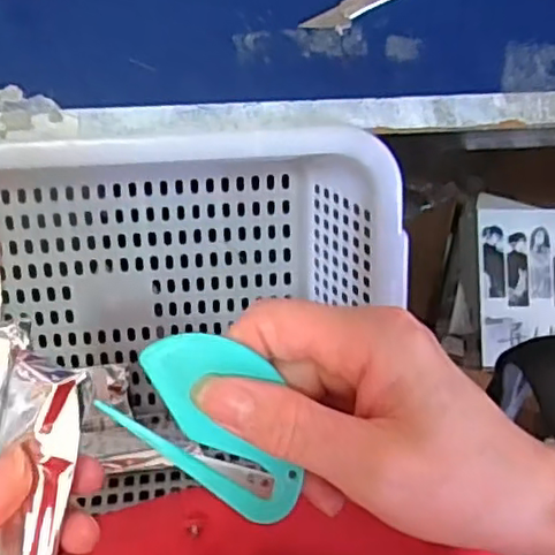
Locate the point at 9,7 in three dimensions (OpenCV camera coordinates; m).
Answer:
(-0.141, -0.142, 0.372)

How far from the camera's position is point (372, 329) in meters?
0.234

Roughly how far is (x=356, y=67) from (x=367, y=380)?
0.704 feet

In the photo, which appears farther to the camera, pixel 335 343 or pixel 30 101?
pixel 30 101

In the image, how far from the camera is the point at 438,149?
1192mm

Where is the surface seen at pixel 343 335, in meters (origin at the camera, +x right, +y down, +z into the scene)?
(0.022, 0.019, 0.236)

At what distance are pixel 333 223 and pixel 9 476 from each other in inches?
10.47

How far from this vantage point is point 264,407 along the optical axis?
231 millimetres

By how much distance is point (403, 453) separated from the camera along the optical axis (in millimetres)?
224

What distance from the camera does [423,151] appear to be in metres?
1.206

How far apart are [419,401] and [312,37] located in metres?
0.235

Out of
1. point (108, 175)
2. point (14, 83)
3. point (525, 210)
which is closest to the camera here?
point (14, 83)

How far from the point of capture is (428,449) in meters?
0.224

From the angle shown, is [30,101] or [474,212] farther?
[474,212]

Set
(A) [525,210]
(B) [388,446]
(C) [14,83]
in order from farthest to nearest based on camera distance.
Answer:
(A) [525,210]
(C) [14,83]
(B) [388,446]

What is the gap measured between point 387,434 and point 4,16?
0.296 m

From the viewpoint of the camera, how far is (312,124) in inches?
15.00

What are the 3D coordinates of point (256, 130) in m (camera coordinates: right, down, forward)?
(-0.011, -0.078, 0.377)

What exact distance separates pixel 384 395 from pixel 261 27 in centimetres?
23.6

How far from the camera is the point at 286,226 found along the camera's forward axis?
0.498 meters

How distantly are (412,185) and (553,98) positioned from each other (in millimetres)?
793

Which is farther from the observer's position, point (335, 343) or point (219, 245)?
point (219, 245)

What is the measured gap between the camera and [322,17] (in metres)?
0.387
